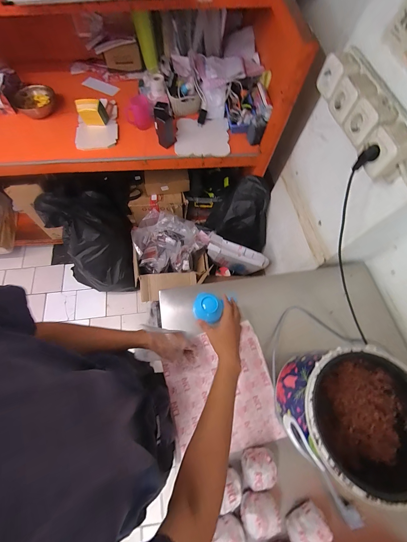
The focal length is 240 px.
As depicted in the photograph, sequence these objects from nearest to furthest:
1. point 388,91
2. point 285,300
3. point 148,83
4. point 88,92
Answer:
point 388,91
point 285,300
point 148,83
point 88,92

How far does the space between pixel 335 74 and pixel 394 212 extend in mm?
380

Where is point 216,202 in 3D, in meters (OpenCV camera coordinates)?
(0.070, -0.443, 1.476)

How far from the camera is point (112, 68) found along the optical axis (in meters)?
1.29

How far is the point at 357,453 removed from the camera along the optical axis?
553 millimetres

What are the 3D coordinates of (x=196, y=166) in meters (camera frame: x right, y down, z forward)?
(-0.041, -0.492, 1.073)

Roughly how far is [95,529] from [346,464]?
1.694 ft

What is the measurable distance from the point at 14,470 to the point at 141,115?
1.23 metres

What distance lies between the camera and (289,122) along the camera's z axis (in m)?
0.94

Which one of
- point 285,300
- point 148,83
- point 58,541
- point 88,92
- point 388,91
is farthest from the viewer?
point 88,92

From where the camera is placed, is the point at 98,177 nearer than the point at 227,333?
No

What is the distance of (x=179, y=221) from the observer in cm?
147.6

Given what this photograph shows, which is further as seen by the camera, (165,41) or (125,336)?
(165,41)

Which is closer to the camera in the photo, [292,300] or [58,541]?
[58,541]

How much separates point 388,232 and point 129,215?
1311 millimetres

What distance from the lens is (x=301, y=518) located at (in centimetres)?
57.1

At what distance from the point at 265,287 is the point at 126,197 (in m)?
1.00

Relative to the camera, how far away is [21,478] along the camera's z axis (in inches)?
7.63

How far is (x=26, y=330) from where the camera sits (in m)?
0.33

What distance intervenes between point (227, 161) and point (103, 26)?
3.439 ft

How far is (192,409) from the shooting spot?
0.65 metres

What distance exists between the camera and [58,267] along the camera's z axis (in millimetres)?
1674

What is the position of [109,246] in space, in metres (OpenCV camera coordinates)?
(-0.546, -0.148, 1.310)
